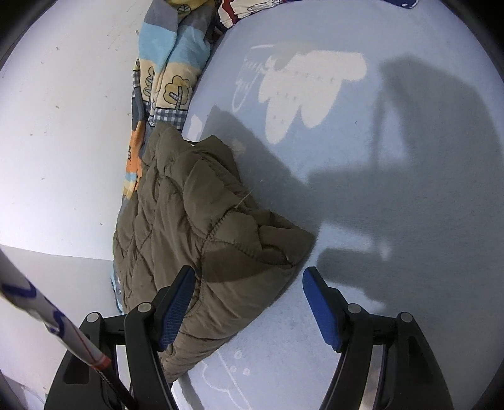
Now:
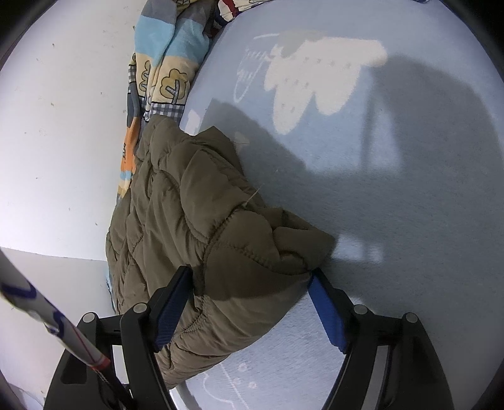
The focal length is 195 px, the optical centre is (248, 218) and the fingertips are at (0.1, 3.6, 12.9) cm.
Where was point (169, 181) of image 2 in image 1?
[173, 186]
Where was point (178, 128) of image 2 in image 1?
[181, 138]
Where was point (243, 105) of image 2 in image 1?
[241, 114]
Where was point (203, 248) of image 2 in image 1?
[202, 242]
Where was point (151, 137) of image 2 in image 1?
[157, 144]
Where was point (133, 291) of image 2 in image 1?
[140, 282]
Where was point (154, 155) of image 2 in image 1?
[160, 162]
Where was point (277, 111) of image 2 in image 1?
[269, 122]
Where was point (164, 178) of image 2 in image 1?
[169, 184]
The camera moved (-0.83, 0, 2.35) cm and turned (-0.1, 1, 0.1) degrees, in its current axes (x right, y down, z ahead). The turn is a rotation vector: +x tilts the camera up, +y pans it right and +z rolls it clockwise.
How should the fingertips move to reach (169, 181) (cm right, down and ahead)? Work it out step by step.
In image 1: (173, 186)
Lens distortion: small
With the camera's turn undone = (173, 186) rotated by (0.1, -1, -0.1) degrees = (169, 186)
Shift in y = 186 - 181 = 5 px, too small to triangulate
Estimated depth: about 13.5 cm
Right of the camera: about -5.9 cm
Down from the camera: about -2.8 cm
Offset = (right, down, depth) - fingertips = (-5.9, -2.8, 13.5) - (0.1, 3.6, 12.9) = (-6.0, -6.4, 0.6) cm
Between the fingers? no
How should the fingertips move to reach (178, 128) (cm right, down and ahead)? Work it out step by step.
In image 1: (181, 138)
Lens distortion: too large to triangulate
Estimated depth: about 16.9 cm
Right of the camera: about -7.0 cm
Down from the camera: about -8.9 cm
Offset = (right, down, depth) - fingertips = (-7.0, -8.9, 16.9) - (0.1, 3.6, 12.9) = (-7.1, -12.5, 4.0) cm
Between the fingers? no
